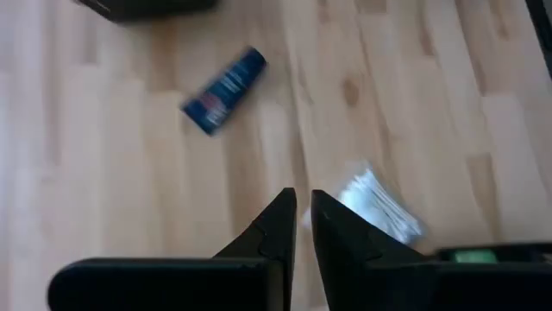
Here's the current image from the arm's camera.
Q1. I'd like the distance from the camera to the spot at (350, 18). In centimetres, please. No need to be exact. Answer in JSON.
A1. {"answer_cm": 35}

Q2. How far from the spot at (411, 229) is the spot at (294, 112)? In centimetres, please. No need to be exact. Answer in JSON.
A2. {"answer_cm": 17}

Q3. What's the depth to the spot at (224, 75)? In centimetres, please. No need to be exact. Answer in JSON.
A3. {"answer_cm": 30}

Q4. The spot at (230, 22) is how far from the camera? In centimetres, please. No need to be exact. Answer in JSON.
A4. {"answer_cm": 34}

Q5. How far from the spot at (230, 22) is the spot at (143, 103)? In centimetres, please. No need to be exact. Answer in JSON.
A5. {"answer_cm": 14}

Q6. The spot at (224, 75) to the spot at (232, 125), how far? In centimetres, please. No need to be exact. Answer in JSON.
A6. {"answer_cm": 5}

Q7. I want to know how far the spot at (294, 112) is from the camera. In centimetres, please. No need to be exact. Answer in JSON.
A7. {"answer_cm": 32}

